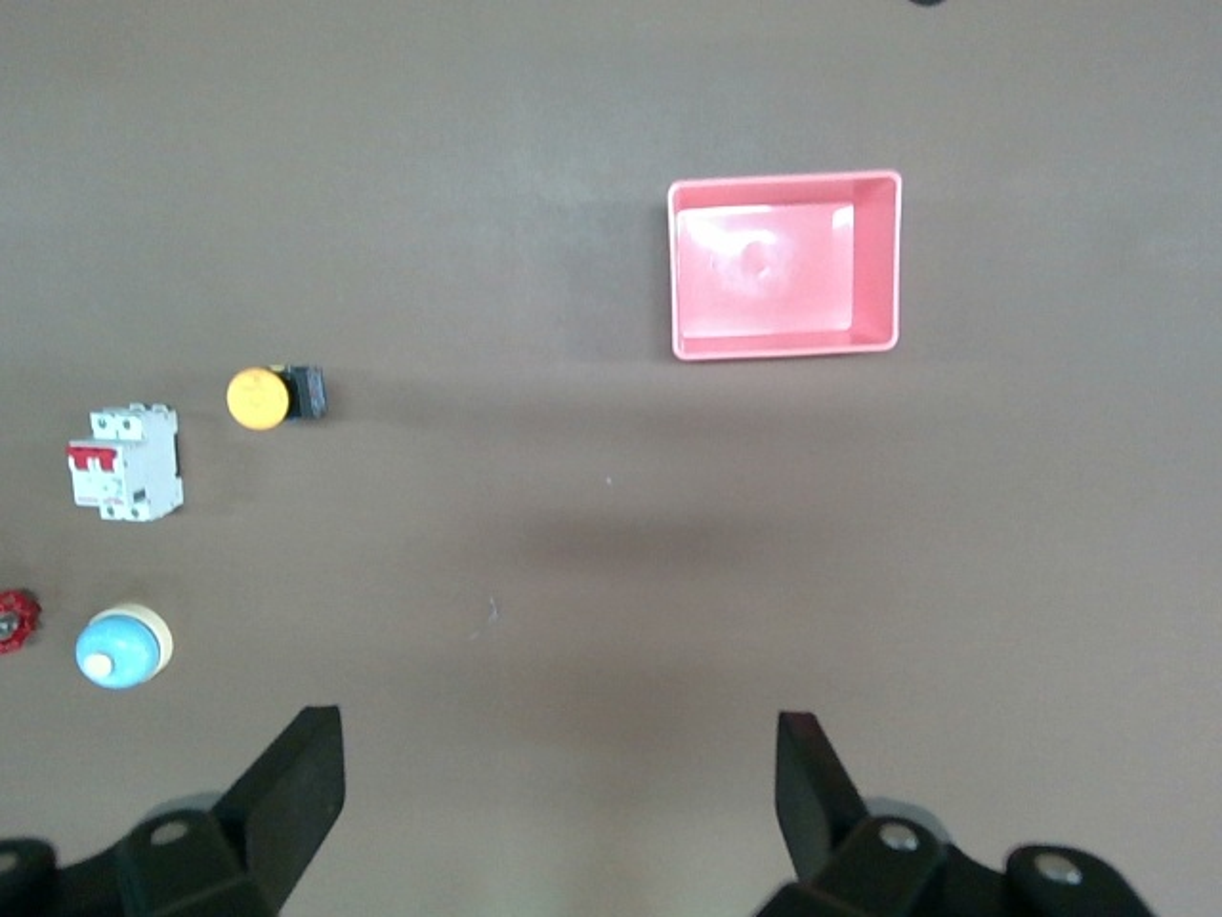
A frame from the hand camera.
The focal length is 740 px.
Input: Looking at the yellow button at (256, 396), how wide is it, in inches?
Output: About 1.5 inches
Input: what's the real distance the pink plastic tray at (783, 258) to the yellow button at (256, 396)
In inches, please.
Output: About 14.6 inches
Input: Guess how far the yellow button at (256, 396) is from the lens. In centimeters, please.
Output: About 47.7 centimeters
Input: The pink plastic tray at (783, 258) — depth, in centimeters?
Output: About 52.6 centimeters
